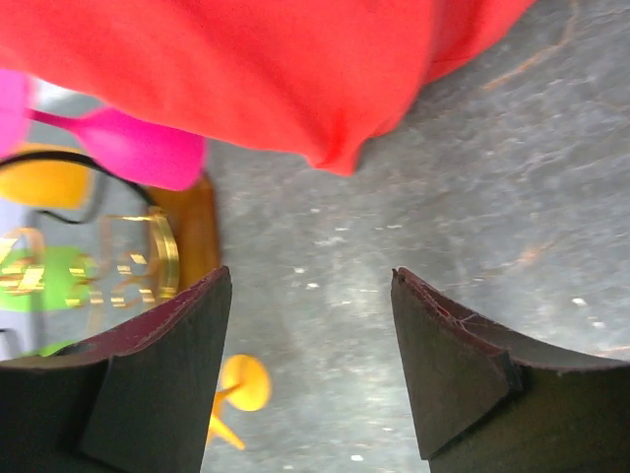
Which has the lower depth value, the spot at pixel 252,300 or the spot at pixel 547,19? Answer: the spot at pixel 547,19
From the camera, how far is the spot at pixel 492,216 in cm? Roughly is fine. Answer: 37 cm
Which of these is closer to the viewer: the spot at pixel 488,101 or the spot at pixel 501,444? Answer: the spot at pixel 501,444
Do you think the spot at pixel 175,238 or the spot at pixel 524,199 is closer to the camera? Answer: the spot at pixel 524,199
